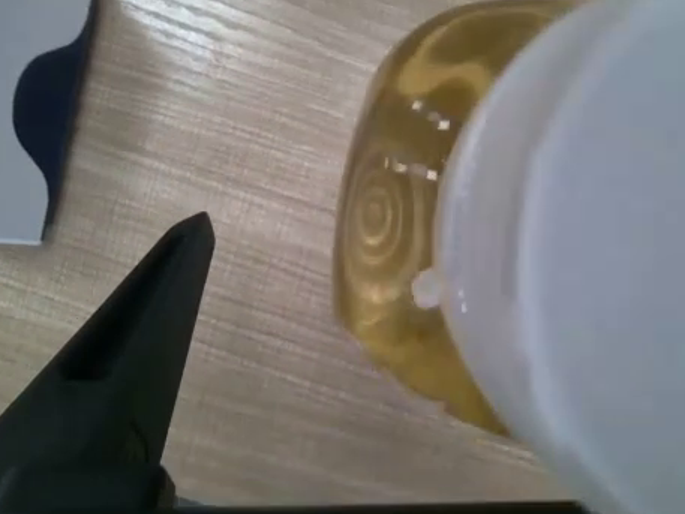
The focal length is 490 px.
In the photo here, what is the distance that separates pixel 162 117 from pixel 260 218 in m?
0.05

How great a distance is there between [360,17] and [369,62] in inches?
0.63

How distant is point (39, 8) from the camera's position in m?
0.17

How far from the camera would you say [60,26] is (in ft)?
0.57

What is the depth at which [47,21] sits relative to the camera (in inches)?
6.68

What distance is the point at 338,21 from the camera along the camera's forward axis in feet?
0.56

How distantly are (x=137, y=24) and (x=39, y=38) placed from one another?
0.104 feet

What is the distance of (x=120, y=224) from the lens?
0.18 m

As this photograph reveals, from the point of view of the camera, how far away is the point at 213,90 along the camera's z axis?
17.5cm

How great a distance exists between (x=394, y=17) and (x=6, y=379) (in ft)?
0.63

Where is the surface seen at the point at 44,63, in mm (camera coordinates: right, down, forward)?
(-103, -67, 172)

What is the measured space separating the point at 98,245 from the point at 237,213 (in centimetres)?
5.2

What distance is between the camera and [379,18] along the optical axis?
0.560 ft

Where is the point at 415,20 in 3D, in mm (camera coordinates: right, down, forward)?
(26, -84, 171)

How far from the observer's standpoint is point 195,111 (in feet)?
0.58

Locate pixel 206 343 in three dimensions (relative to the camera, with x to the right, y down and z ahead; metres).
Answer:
(-0.049, 0.032, 0.181)

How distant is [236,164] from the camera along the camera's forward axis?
0.17m

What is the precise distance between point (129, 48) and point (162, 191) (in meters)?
0.05
